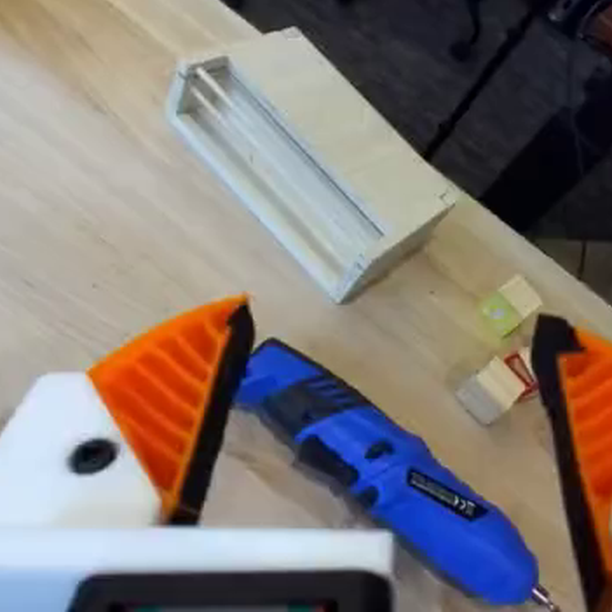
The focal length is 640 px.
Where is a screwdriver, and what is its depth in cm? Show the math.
Position in the image: (389, 464)
Endpoints: (372, 519), (428, 448)
Span in the image = √((428 - 372)² + (519 - 448)²) = 90 px
Physical span ≈ 4.9 cm
Depth = focal length · physical span / span in the image = 640 · 4.9 / 90 = 34.8 cm
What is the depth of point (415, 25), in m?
2.42
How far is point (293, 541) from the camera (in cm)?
9.3
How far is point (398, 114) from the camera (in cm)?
208.4
